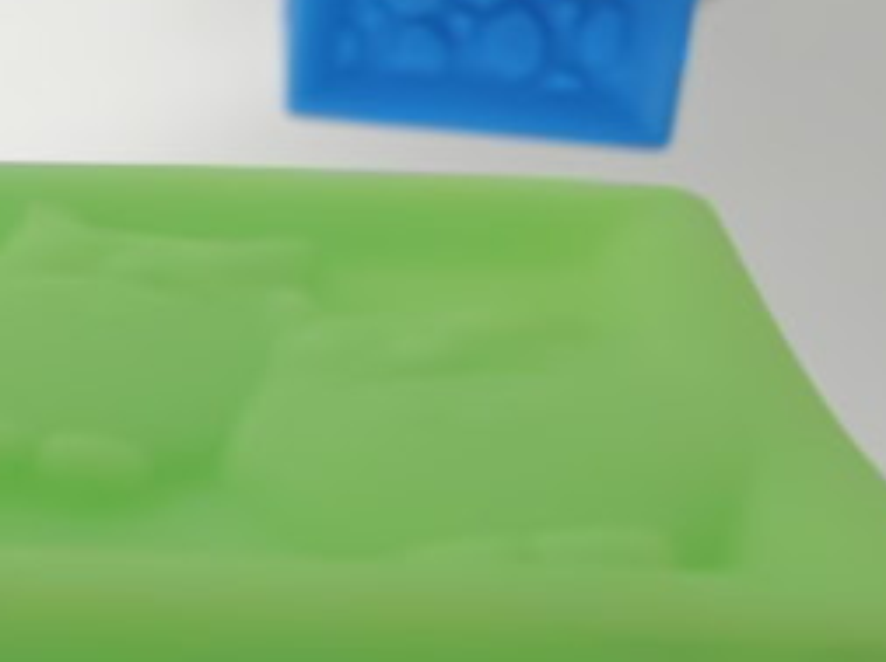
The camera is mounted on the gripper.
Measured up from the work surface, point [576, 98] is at 4.9 cm.
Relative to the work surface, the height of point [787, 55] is 0.0 cm.
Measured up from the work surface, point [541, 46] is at 4.9 cm.
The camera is 28.1 cm above the work surface.
